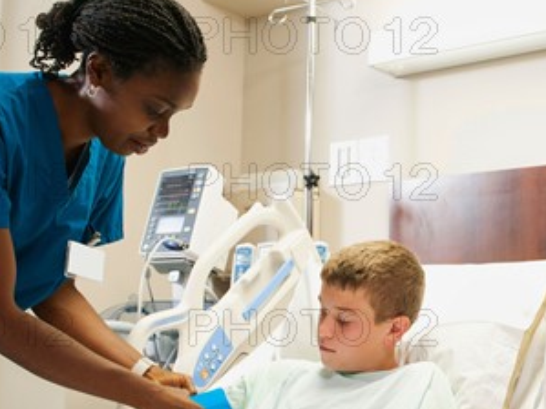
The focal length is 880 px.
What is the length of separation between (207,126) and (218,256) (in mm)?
1832

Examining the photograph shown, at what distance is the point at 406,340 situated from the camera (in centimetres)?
203

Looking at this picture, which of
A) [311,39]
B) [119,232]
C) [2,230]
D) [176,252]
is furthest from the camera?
[311,39]

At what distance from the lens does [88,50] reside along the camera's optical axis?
1.58 metres

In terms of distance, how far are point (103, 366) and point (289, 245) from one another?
1.00 metres

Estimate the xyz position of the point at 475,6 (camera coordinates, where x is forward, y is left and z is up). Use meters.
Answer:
(3.46, -0.80, 0.78)

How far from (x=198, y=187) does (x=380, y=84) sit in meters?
1.03

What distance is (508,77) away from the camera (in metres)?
3.36

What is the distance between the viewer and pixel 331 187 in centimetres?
387

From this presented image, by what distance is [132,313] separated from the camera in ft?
11.5

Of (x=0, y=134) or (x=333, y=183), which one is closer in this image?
(x=0, y=134)

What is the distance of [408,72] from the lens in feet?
11.9

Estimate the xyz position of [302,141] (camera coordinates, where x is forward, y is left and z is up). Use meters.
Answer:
(4.05, -0.14, 0.29)

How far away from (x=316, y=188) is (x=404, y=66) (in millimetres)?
615

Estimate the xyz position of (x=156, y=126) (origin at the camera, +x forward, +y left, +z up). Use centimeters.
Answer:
(159, 20, 13)

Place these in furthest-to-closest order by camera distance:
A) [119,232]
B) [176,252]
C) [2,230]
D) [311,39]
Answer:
1. [311,39]
2. [176,252]
3. [119,232]
4. [2,230]

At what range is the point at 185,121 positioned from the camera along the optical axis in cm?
403

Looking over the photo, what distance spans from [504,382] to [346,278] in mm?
456

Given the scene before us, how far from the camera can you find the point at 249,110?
4298mm

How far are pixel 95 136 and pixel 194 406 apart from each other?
524mm

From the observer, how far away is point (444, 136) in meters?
3.52

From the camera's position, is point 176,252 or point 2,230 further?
point 176,252
